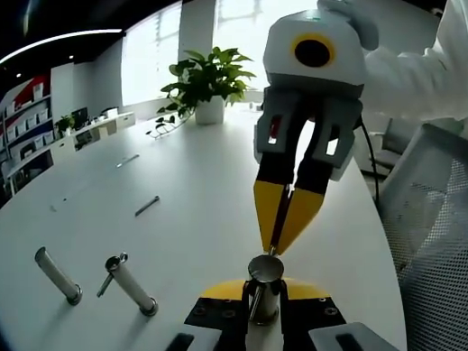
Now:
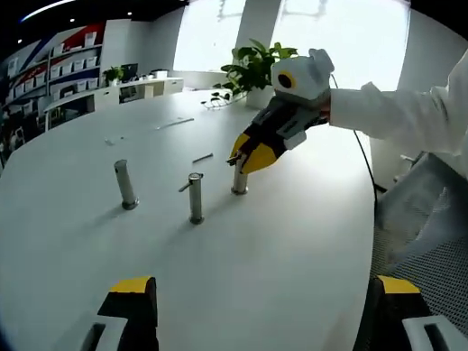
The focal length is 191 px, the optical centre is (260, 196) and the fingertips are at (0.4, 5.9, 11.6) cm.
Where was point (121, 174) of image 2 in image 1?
[46, 266]
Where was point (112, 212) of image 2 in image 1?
[57, 311]
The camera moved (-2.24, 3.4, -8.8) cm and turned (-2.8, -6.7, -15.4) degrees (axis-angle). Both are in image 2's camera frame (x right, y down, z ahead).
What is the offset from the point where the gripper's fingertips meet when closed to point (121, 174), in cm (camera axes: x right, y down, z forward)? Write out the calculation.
Match in image 1: (46, 266)
Lens distortion: too large to triangulate
Depth by eye ≈ 18.6 cm
Right of the camera ≈ -16.9 cm
Down from the camera ≈ -2.7 cm
From the fingertips = (right, down, depth) − fingertips = (-16.9, -2.7, 18.6) − (0.4, 5.9, 11.6) = (-17.3, -8.6, 7.0) cm
Between the fingers? no
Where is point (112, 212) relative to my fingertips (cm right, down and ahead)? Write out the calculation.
Match in image 1: (57, 311)
Lens distortion: too large to triangulate
Depth by eye ≈ 20.0 cm
Right of the camera ≈ -20.1 cm
Down from the camera ≈ 2.1 cm
From the fingertips = (right, down, depth) − fingertips = (-20.1, 2.1, 20.0) − (0.4, 5.9, 11.6) = (-20.5, -3.8, 8.4) cm
Between the fingers? no
